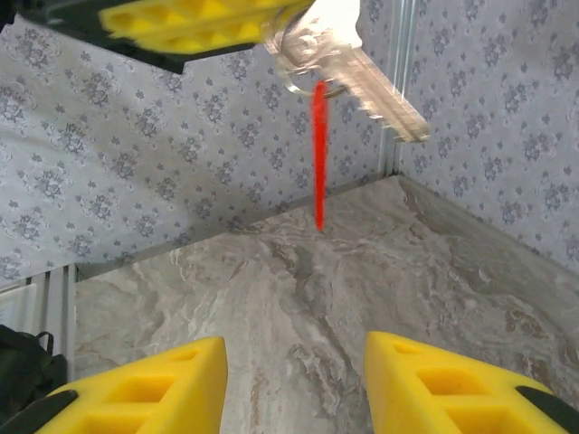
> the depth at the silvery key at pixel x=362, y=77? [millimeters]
Roughly 90 mm
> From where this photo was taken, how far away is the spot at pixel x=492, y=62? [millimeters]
Roughly 593 mm
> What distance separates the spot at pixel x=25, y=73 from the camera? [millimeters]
Roughly 486 mm
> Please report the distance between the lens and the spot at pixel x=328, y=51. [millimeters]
Roughly 91 mm
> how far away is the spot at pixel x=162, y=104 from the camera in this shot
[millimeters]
Roughly 588 mm
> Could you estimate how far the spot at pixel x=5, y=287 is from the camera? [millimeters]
Roughly 607 mm
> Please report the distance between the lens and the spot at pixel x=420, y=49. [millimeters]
Roughly 718 mm
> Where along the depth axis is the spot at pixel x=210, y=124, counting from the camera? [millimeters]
Roughly 643 mm
